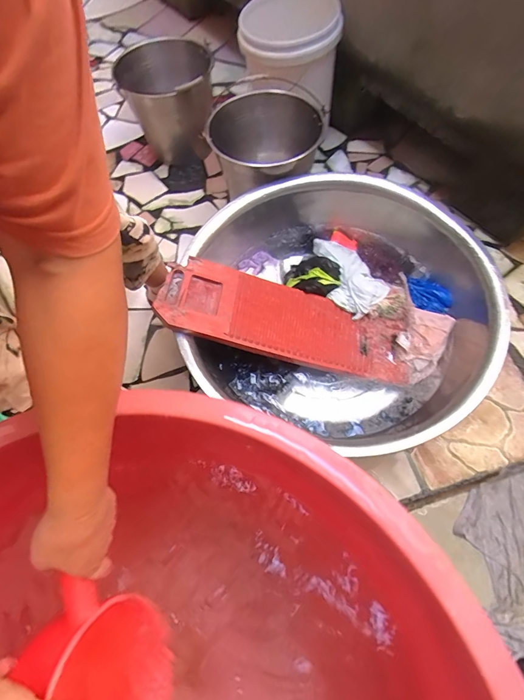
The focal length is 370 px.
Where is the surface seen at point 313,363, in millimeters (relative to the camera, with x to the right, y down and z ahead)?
(124, 33, 873)

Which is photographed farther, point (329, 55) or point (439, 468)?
point (329, 55)

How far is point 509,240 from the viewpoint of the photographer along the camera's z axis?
122.5 centimetres

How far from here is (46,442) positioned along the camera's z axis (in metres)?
0.293

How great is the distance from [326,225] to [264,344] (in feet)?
1.584

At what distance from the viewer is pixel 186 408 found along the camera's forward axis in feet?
1.206

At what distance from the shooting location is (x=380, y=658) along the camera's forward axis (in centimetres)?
46.7

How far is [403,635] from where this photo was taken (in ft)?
1.254

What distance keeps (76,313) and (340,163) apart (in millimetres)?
1346

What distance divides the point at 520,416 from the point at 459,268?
0.406 meters

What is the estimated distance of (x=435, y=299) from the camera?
96.2 cm

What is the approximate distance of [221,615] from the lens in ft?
1.344

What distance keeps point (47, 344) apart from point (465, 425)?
3.087 feet

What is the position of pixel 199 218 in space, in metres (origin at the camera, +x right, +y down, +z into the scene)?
(-0.211, -0.445, 1.237)

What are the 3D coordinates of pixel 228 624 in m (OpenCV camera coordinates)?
(-0.037, 0.303, 0.405)

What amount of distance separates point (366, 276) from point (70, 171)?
34.92 inches

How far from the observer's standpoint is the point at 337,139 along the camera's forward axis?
4.476 ft

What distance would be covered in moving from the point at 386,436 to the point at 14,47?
714 millimetres

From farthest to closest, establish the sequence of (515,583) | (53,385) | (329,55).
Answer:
(329,55)
(515,583)
(53,385)

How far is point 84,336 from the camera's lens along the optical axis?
0.248 m

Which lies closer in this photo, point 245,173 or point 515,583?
point 515,583

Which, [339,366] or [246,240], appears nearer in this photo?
[339,366]

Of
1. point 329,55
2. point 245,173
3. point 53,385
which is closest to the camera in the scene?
point 53,385
